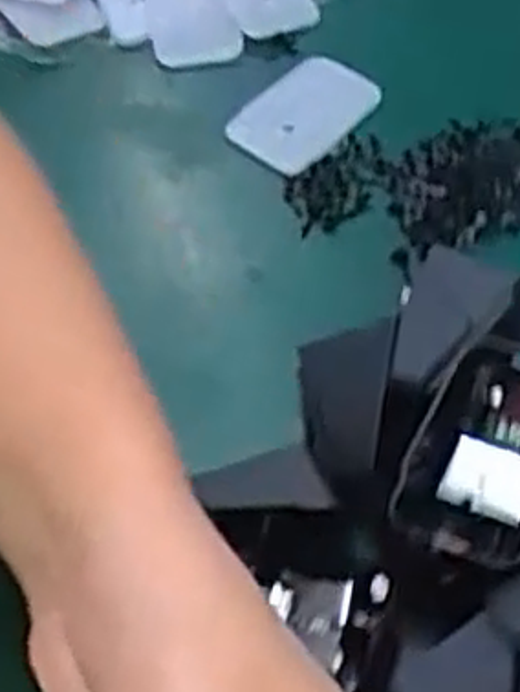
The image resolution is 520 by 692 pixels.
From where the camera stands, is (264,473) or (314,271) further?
(314,271)

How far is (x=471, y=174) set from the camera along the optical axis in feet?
1.741

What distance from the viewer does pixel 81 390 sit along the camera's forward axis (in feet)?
0.930

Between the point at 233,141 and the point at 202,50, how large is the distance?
65 mm

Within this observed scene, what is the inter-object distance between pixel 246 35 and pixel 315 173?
9.9 cm

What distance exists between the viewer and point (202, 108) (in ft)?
1.881

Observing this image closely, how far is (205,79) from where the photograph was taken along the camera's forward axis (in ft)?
1.935

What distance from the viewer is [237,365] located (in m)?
0.486

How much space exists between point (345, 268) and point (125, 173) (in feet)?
0.379

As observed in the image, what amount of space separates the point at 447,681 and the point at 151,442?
5.68 inches

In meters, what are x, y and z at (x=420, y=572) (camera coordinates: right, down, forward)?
(0.050, 0.071, 0.400)

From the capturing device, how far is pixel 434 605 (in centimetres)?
40.1

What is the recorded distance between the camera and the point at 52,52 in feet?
1.953

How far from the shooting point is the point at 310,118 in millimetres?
559

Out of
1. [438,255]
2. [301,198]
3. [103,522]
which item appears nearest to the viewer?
[103,522]

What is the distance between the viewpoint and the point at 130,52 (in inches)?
23.45

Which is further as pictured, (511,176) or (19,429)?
(511,176)

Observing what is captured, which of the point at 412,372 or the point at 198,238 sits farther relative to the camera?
the point at 198,238

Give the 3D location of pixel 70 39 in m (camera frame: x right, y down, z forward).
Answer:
(-0.094, -0.152, 0.599)

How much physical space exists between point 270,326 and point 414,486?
116 mm

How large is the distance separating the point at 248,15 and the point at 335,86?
69 mm

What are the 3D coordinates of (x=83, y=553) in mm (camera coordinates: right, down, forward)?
(-37, 43, 259)

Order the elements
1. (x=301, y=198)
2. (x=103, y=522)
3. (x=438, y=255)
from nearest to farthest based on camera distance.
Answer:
1. (x=103, y=522)
2. (x=438, y=255)
3. (x=301, y=198)
